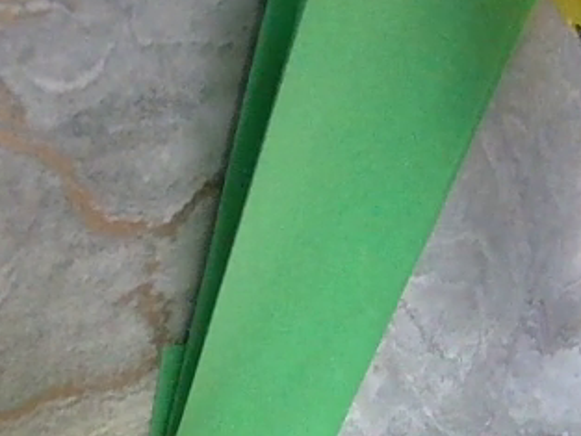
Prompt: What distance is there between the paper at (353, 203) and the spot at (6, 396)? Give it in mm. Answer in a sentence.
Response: distance from the paper at (353, 203) to the spot at (6, 396) is roughly 51mm

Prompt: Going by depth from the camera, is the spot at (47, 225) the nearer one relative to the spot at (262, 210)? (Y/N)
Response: Y.

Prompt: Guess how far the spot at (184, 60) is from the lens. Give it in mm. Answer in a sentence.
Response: Seen from the camera, the spot at (184, 60) lies at a depth of 72mm.

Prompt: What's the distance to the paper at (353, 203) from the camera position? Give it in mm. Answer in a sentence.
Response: The paper at (353, 203) has a depth from the camera of 97mm.

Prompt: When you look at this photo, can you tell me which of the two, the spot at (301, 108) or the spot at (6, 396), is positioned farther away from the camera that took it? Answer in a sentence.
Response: Comparing the spot at (301, 108) with the spot at (6, 396), the object at greater depth is the spot at (301, 108).

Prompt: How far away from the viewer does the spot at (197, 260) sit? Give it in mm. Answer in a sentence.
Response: In camera coordinates, the spot at (197, 260) has a depth of 79mm.

